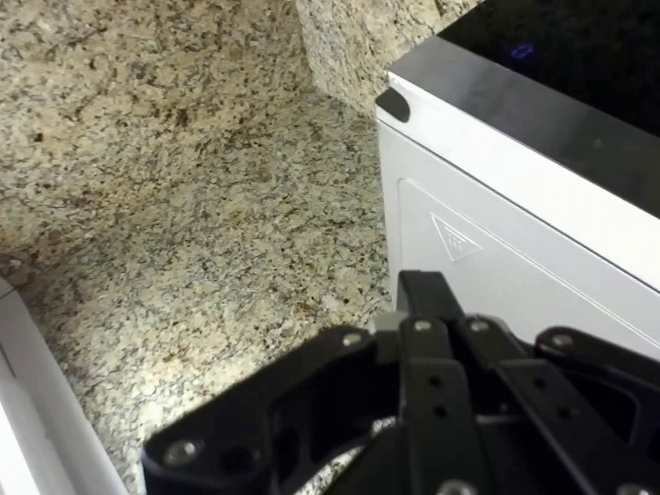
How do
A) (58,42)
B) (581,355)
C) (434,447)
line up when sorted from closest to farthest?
1. (434,447)
2. (581,355)
3. (58,42)

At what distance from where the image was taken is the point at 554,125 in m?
0.226

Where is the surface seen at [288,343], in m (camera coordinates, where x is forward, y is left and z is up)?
(0.610, 0.050, -0.116)

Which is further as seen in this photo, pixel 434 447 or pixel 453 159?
pixel 453 159

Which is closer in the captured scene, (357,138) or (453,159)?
(453,159)

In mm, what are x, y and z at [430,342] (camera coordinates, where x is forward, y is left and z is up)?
(120, -24, -23)

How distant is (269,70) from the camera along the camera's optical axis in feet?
2.687

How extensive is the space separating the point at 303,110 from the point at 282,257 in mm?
309

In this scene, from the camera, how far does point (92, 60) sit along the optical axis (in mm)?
626

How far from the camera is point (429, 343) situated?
119 mm

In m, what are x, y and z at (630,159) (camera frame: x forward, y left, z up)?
(0.210, -0.124, 0.037)

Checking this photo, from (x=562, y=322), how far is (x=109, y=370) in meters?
0.537

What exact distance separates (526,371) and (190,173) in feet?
2.537

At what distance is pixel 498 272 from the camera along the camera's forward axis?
299 mm

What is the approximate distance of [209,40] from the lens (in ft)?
2.351

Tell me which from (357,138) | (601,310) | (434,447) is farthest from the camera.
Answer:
(357,138)

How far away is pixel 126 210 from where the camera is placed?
30.40 inches

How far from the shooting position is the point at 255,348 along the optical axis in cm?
61.2

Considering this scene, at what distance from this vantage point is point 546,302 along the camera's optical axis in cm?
28.2

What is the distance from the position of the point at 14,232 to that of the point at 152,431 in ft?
1.099

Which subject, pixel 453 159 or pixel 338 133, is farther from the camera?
pixel 338 133

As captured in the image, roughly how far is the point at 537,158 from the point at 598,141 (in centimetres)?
2.6

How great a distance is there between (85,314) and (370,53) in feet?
1.760
